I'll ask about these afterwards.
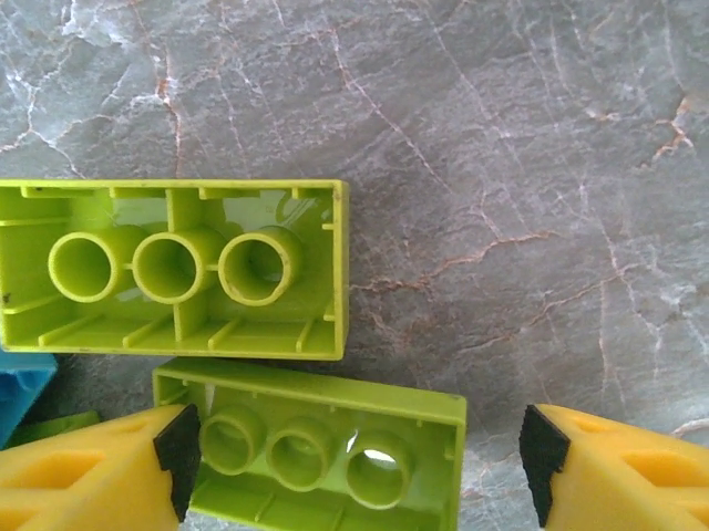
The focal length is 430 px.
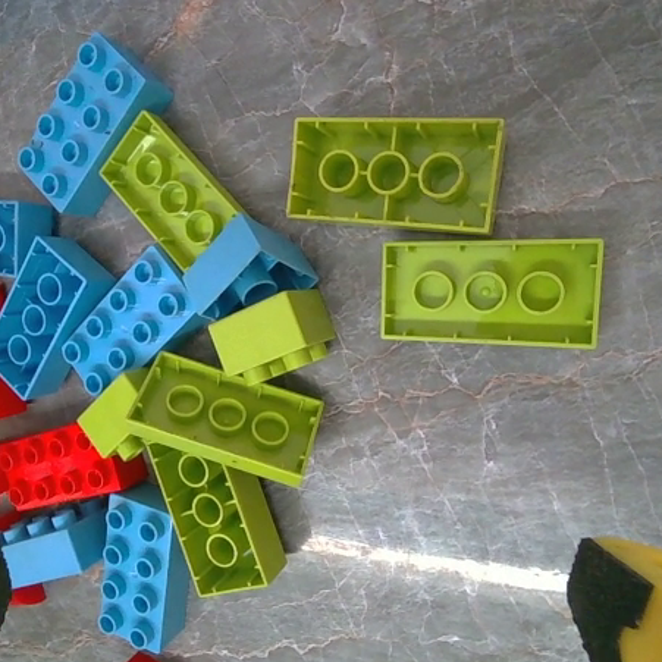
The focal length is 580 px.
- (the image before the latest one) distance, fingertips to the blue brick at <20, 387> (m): 0.07
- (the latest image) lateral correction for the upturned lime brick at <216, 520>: left
